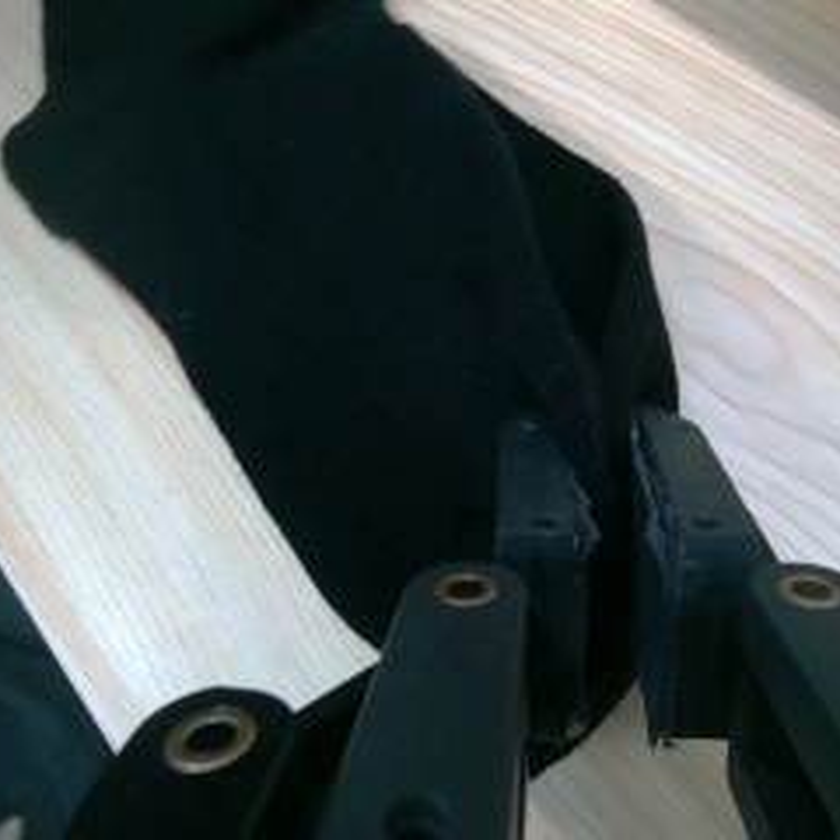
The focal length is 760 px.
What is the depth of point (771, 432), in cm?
12.9
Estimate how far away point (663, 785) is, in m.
0.12
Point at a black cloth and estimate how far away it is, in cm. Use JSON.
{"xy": [379, 260], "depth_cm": 13.7}
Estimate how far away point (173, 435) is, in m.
0.15
